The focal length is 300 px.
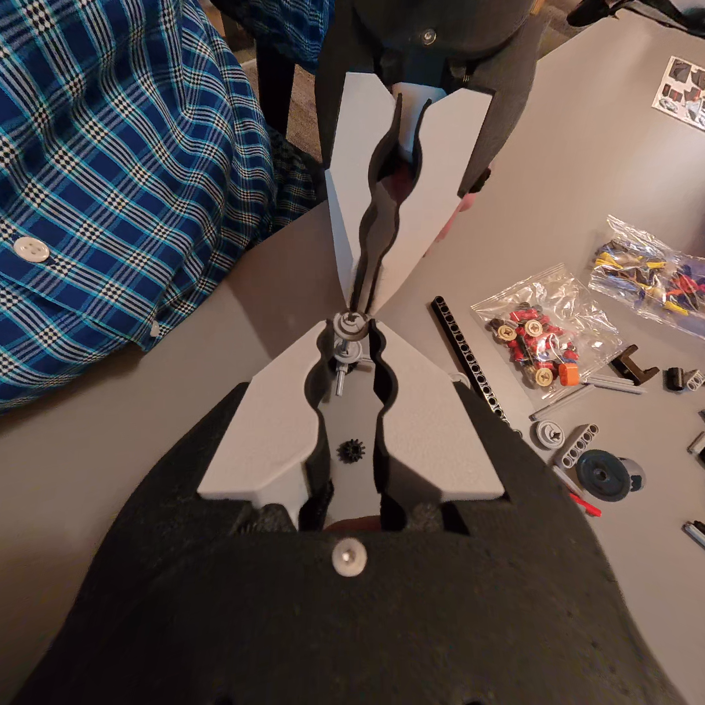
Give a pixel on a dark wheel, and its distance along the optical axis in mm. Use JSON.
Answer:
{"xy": [603, 478], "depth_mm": 177}

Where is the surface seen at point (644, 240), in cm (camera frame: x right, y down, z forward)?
(26.2, -10.1, 26.6)

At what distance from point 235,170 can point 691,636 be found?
0.41 meters

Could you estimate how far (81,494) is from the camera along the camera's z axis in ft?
0.52

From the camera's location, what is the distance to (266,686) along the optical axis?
0.122ft

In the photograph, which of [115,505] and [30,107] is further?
[115,505]

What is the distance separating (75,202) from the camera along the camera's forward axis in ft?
0.44

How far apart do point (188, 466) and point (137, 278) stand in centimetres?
12.5

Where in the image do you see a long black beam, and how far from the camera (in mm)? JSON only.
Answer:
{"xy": [461, 351], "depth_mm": 206}

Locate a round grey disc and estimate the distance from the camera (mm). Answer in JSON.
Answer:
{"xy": [350, 323], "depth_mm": 146}

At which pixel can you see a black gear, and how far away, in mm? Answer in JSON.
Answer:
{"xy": [346, 450], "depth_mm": 176}

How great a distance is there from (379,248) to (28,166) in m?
0.20

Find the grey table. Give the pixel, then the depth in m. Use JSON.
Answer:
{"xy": [496, 248], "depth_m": 0.254}

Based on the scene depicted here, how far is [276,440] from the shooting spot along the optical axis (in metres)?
0.07

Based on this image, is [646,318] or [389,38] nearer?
[389,38]

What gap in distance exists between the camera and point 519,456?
71mm

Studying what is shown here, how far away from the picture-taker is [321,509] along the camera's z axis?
0.17 meters

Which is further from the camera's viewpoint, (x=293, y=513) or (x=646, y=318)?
(x=646, y=318)

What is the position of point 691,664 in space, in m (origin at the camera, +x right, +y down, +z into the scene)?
(0.183, 0.168, 0.160)

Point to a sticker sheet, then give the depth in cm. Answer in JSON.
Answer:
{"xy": [683, 93], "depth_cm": 38.0}

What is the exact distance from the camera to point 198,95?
172mm

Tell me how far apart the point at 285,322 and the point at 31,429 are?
0.15m

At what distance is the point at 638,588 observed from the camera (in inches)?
6.71
